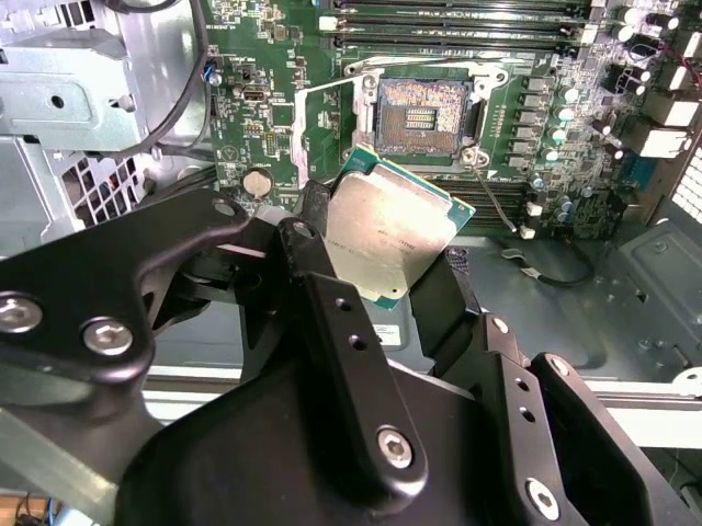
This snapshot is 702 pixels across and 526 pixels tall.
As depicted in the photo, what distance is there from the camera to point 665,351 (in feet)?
0.781

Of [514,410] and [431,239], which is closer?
[514,410]

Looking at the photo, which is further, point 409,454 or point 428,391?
point 428,391

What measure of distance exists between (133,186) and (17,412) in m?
0.295

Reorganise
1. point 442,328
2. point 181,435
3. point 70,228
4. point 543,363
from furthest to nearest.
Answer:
point 70,228 → point 442,328 → point 543,363 → point 181,435

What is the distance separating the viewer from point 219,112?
0.291m

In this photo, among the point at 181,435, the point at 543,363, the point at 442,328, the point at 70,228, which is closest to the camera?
the point at 181,435

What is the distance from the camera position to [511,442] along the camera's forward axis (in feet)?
0.248

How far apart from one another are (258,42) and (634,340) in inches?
11.43

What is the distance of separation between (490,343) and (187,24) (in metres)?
0.273

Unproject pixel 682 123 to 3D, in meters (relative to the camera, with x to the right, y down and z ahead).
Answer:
(0.200, -0.083, 0.258)

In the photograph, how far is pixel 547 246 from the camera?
1.102ft

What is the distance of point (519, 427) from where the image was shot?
0.263 feet

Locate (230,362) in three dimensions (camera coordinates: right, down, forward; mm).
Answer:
(-61, 52, 222)

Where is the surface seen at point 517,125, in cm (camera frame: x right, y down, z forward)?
(11.2, -9.1, 29.0)

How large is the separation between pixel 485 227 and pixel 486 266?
34 millimetres

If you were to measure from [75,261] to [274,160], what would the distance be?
0.818ft

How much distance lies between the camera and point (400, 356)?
24.2 centimetres

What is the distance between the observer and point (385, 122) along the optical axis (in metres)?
0.289

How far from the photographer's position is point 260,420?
0.214 ft

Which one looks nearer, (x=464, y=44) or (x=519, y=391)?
(x=519, y=391)

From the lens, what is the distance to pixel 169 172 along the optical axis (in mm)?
336

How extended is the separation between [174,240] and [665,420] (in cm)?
26.3
